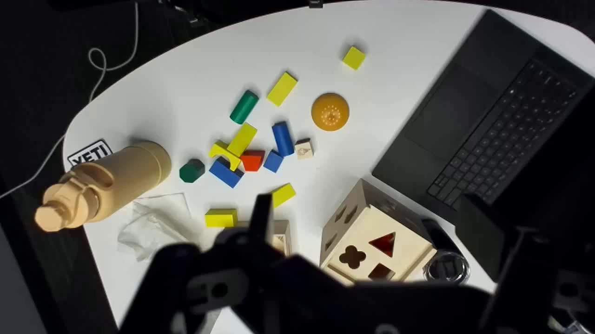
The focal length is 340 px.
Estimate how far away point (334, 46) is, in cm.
60.7
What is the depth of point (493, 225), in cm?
13.1
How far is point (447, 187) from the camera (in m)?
0.66
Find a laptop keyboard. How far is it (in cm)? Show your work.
Position in the image: (496, 151)
Edge pixels: (487, 129), (527, 160)
Size in the image = √((527 - 487)² + (160 - 129)²) = 51 px
Real size ≈ 9.7 cm
Distance from the camera = focal length · real size / size in the image = 340 · 9.7 / 51 = 64.7 cm
